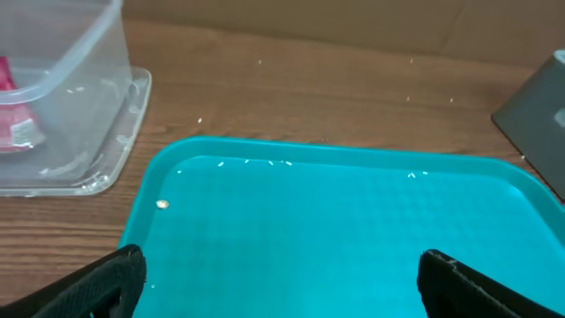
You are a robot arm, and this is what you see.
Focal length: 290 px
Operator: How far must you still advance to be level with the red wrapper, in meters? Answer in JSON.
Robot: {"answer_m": 0.117}
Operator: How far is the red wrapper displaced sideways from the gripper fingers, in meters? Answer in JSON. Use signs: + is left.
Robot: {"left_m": 0.186}
